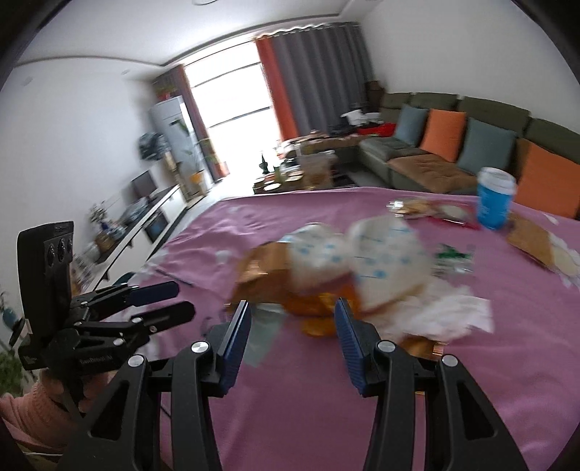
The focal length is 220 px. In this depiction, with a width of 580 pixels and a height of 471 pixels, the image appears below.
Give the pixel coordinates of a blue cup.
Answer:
(495, 203)

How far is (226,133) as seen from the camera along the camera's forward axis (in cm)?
345.4

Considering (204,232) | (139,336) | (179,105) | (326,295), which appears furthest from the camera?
(179,105)

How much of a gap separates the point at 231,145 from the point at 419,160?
10.796 feet

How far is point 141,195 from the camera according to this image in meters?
2.25

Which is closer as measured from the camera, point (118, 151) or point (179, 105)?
point (118, 151)

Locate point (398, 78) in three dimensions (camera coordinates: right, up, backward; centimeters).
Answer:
(142.5, 231.0, -206.1)

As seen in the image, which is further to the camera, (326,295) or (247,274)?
(247,274)

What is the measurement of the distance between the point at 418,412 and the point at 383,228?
0.516ft

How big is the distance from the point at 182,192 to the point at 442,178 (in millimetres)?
3200

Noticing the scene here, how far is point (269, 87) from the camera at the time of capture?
2827 millimetres

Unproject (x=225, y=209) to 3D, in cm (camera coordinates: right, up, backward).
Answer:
(-14.3, 8.7, -45.9)

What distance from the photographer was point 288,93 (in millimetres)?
2921

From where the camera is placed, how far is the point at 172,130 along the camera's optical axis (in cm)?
269.1

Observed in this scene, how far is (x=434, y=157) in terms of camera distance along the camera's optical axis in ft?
4.30

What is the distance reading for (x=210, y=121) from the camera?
327.4 cm

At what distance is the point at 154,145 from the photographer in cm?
248.2

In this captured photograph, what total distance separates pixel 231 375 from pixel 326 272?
0.14 m
